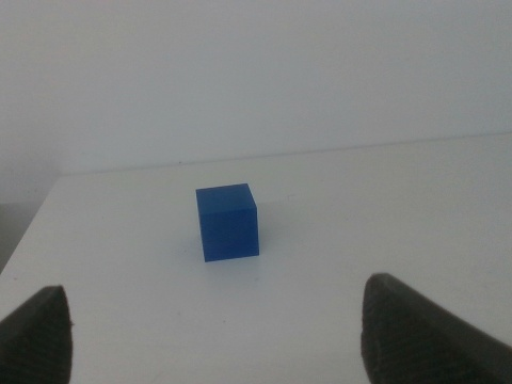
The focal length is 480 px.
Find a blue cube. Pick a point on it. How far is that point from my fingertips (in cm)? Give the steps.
Where the fingertips would meet: pixel (220, 317), depth ≈ 11.9 cm
Blue cube: pixel (227, 207), depth ≈ 41.6 cm
Ahead = object depth − fingertip depth = 41.6 − 11.9 = 29.7 cm
Right of the fingertips ≈ 1.7 cm
Down from the fingertips ≈ -1.7 cm
Distance = √(ahead² + right² + down²) = √(29.7² + 1.7² + (-1.7)²) = 29.8 cm
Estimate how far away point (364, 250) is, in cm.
43.5
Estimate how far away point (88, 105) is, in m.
0.60
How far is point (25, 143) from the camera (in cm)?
62.5
